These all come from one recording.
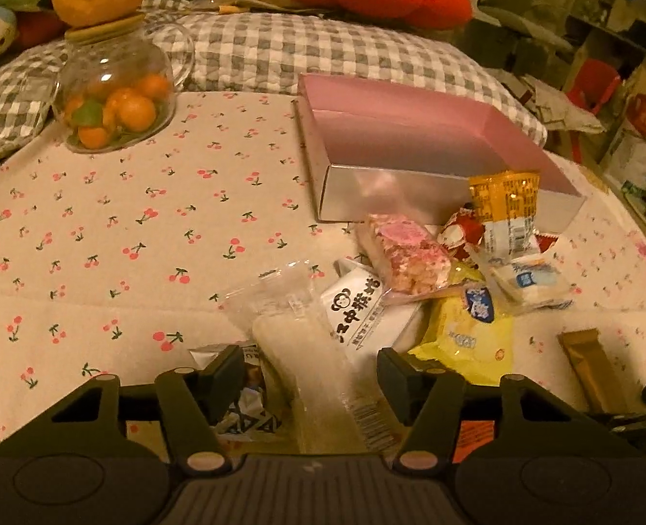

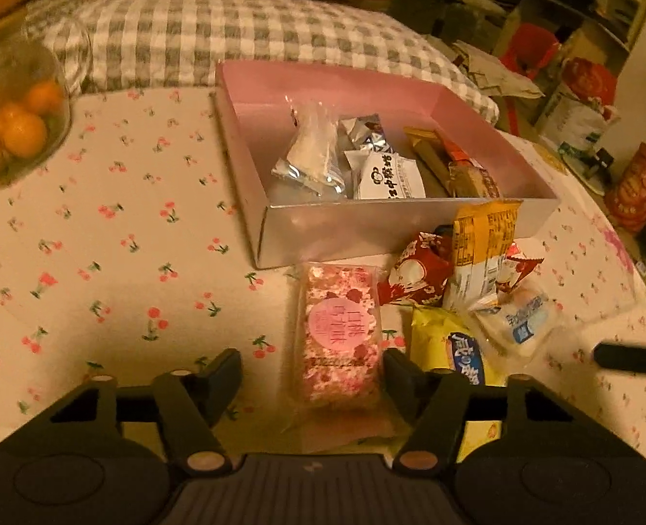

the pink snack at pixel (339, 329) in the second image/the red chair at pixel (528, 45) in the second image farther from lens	red chair
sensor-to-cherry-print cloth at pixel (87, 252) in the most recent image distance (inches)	7.2
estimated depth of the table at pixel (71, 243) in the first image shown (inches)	8.6
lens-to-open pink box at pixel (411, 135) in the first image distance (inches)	15.1
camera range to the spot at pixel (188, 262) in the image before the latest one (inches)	8.8
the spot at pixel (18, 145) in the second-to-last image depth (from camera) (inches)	10.1
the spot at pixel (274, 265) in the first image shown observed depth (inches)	9.2
